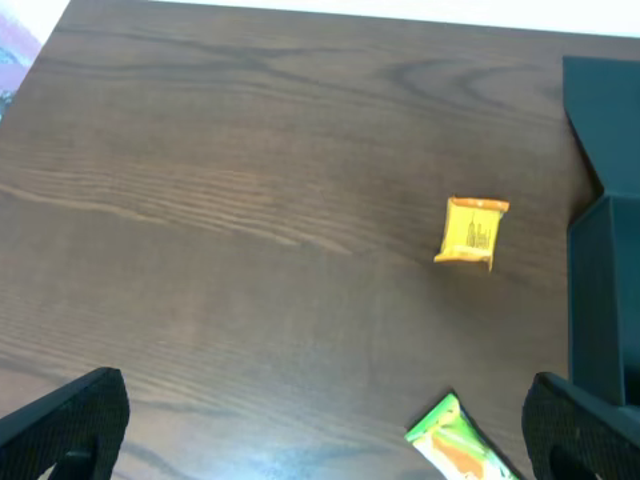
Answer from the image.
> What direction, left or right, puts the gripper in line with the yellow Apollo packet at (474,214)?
Right.
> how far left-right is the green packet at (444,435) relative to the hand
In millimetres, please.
Right 108 mm.
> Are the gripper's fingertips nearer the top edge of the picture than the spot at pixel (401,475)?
Yes.
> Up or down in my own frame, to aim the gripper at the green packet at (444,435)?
Down.
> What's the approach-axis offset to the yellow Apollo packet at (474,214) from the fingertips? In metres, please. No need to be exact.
About 0.34 m.
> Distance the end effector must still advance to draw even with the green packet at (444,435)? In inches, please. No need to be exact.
About 8 in.
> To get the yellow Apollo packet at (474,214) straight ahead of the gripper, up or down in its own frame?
Down.
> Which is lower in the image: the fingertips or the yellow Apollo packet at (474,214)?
The fingertips.
